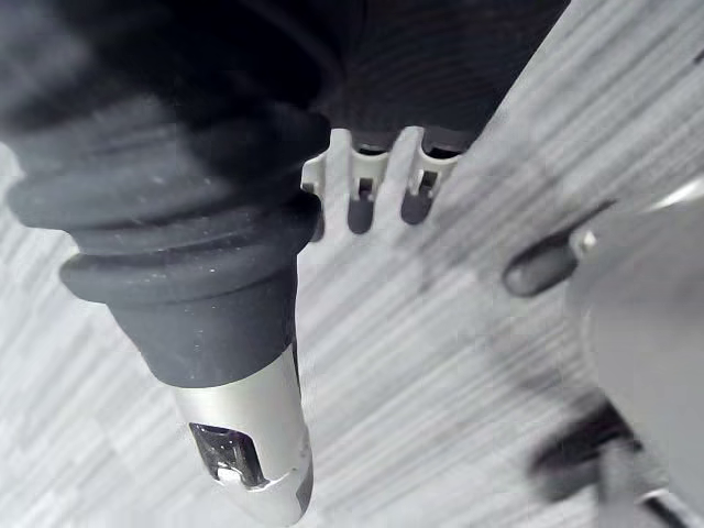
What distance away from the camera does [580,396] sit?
50.3 centimetres

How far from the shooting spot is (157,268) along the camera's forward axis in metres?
0.052

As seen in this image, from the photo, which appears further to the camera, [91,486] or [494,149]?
[91,486]

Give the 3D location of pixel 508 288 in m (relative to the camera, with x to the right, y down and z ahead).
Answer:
(0.266, 0.019, 0.530)

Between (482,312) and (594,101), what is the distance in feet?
1.150

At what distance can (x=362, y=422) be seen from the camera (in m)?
0.618

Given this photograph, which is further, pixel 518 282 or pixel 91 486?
pixel 91 486

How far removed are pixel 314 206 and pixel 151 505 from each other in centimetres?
103.6

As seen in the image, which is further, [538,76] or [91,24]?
[538,76]

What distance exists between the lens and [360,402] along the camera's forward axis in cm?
61.9

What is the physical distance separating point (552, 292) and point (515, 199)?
154 millimetres

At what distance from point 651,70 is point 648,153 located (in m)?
0.117

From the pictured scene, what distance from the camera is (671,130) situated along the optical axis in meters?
0.452

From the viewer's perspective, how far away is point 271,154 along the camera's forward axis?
0.048 meters

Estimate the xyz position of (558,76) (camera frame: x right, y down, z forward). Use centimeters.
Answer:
(32.5, -30.1, 49.5)

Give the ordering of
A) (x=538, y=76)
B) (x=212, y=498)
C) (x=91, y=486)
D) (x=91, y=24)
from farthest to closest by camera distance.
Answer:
1. (x=91, y=486)
2. (x=212, y=498)
3. (x=538, y=76)
4. (x=91, y=24)

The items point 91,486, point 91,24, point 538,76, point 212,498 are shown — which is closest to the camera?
point 91,24

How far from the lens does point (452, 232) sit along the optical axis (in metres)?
0.554

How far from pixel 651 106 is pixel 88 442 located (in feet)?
4.461

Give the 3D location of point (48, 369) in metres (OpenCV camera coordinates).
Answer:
(-0.815, 0.256, 0.919)

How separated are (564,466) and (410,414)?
0.793 ft

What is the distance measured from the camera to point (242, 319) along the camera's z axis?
62 mm

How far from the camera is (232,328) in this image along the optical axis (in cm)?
6.2
